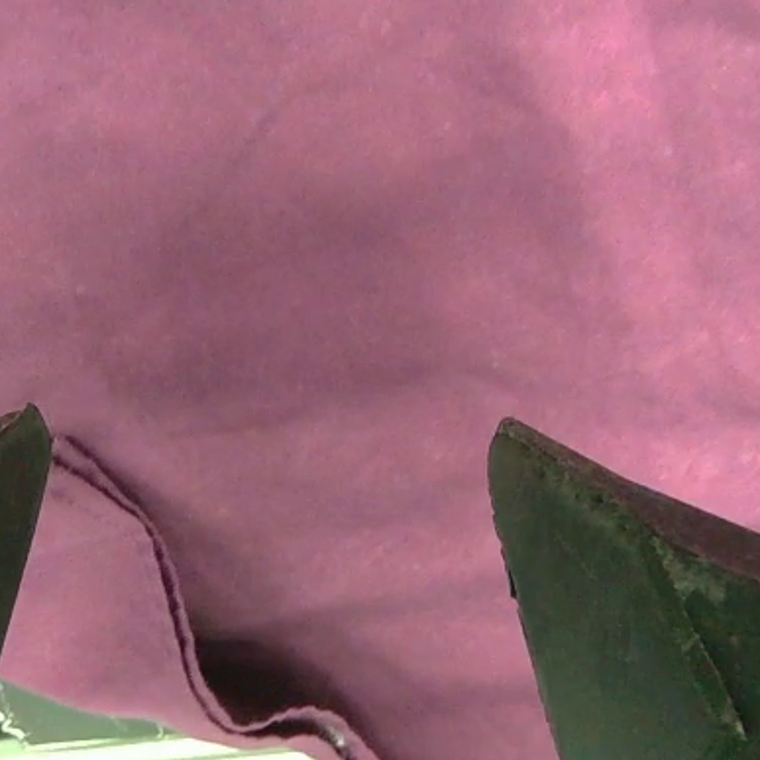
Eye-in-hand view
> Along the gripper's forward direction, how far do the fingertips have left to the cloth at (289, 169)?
3.3 cm
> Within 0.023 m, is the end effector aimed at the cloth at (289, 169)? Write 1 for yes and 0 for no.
0
